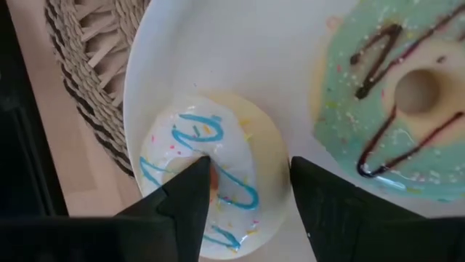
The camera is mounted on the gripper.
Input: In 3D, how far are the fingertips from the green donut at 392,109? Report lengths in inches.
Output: 2.3
